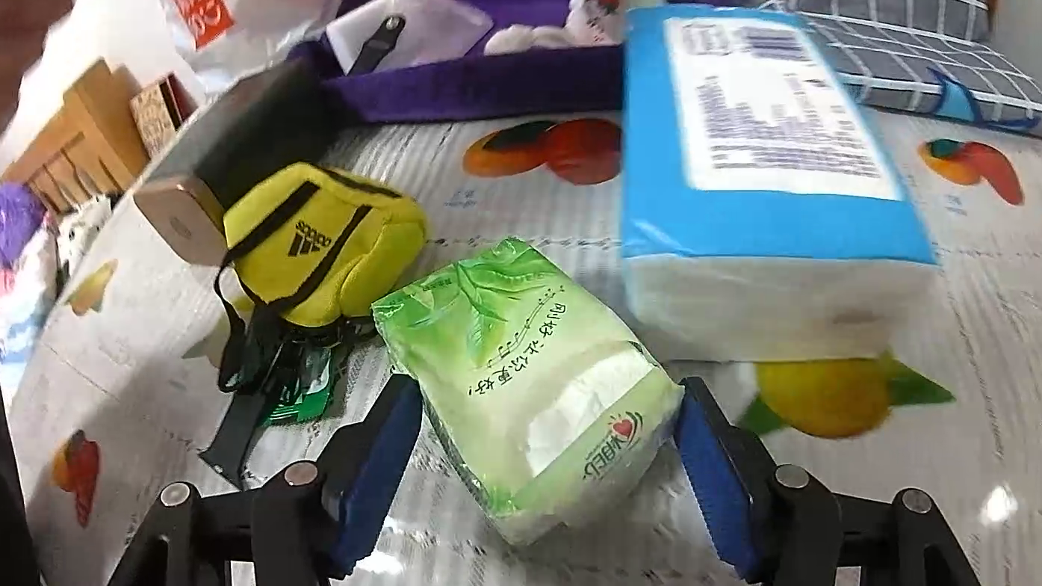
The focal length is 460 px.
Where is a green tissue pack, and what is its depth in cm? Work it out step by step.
Pixel: (547, 405)
Edges: (439, 436), (626, 325)
Span in the image = √((626 − 439)² + (436 − 325)²) = 217 px
Physical span ≈ 5.2 cm
Depth = focal length × physical span ÷ span in the image = 460 × 5.2 ÷ 217 = 11.0 cm
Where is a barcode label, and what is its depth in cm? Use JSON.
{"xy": [768, 119], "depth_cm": 12.7}
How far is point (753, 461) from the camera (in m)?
0.077
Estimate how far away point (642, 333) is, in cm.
13.3
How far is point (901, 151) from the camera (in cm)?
18.8
